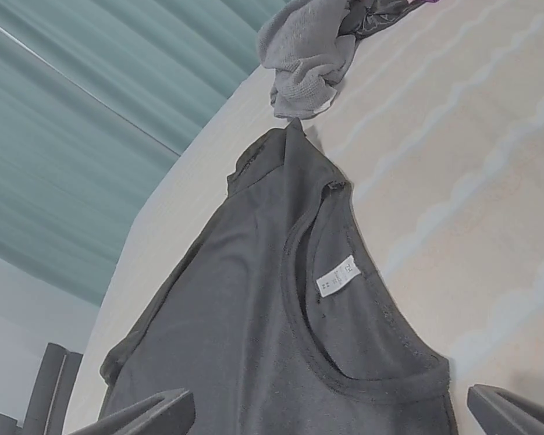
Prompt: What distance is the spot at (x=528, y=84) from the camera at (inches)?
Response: 6

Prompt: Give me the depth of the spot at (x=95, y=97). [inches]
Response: 59

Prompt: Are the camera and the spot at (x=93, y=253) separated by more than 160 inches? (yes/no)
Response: no

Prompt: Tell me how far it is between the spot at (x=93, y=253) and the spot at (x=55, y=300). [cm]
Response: 62

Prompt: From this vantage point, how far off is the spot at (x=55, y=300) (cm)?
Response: 221

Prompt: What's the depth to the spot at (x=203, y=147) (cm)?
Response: 100

